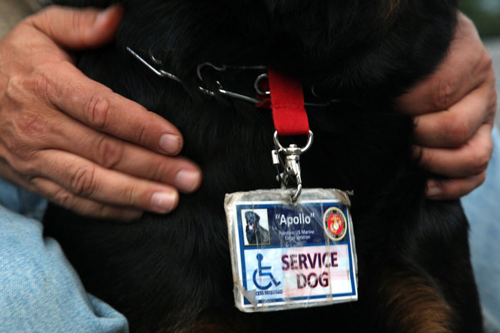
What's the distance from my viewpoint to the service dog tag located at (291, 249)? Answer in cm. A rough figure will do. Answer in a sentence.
The service dog tag located at (291, 249) lies at roughly 58 centimetres from the camera.
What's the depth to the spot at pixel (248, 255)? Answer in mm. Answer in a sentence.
The depth of the spot at pixel (248, 255) is 573 millimetres.
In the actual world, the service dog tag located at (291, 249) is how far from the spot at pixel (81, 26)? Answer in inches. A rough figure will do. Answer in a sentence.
Measured point to point, the service dog tag located at (291, 249) and the spot at pixel (81, 26) are 10 inches apart.
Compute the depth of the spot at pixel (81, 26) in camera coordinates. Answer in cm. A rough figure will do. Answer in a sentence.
The range from the camera to the spot at pixel (81, 26) is 66 centimetres.
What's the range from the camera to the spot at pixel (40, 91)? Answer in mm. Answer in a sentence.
From the lens, the spot at pixel (40, 91) is about 662 millimetres away.
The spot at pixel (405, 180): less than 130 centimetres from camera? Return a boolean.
True
